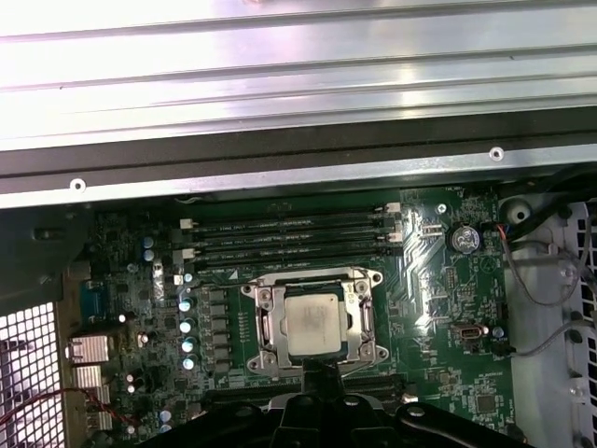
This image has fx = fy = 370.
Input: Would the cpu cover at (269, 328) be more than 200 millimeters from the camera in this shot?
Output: Yes.
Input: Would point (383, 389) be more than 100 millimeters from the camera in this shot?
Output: Yes.
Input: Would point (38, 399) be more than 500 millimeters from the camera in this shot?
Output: No.
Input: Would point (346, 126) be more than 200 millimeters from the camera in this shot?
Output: No.
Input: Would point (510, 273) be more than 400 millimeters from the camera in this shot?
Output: No.
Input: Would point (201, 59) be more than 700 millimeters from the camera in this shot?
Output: No.
